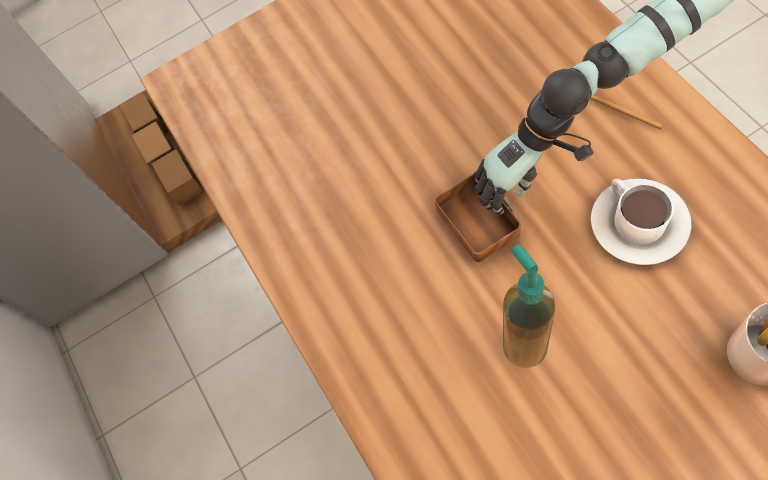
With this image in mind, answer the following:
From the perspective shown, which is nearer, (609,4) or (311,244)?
(311,244)

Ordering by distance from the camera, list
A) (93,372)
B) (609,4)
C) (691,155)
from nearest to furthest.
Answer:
(691,155), (93,372), (609,4)

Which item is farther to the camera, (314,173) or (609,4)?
(609,4)

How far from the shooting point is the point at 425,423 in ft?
3.971

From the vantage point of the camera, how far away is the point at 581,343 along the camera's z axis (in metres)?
1.228

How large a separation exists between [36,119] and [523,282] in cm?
125.0

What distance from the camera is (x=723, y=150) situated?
133.7cm

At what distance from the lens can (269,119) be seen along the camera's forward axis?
151.7 cm

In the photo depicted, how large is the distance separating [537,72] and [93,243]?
1.308 m

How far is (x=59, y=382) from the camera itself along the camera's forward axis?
2064mm

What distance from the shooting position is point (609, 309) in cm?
124.5

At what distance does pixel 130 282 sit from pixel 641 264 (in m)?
1.594

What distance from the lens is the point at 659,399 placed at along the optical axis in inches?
46.13

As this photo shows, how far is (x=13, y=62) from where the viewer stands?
5.918ft

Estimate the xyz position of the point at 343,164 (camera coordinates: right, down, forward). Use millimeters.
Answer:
(-80, -149, 1445)

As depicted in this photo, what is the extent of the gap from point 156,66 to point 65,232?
2.965ft

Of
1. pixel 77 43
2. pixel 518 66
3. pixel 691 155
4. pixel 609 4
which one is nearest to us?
pixel 691 155

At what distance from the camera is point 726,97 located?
2.229 metres

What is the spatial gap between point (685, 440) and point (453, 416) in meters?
0.363

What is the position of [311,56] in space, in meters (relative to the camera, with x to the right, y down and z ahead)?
(-0.156, -0.395, 1.571)

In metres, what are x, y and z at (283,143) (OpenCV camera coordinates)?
(-0.205, -0.197, 1.487)

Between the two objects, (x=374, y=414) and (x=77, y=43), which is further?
(x=77, y=43)

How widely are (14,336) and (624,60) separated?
1.690 metres
